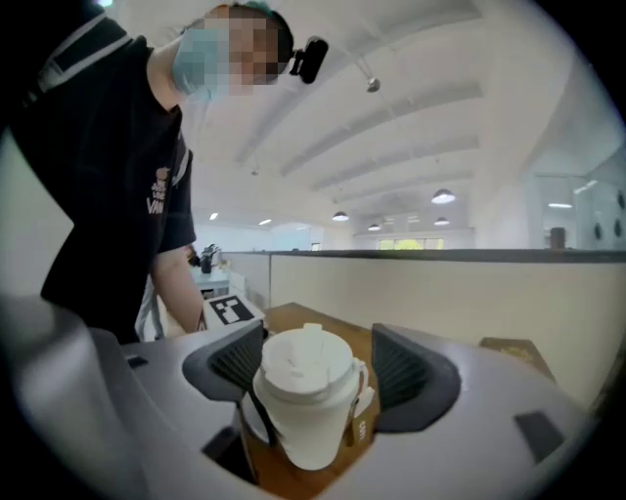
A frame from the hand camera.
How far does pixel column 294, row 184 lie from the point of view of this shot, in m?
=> Looks like 5.05 metres.
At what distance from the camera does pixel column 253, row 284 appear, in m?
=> It's about 1.22 metres away.
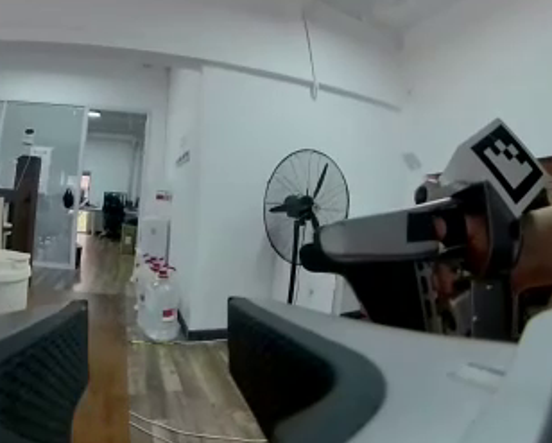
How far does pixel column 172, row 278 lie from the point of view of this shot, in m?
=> Looks like 1.98 metres.
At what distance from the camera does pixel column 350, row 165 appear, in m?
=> It's about 2.67 metres away.
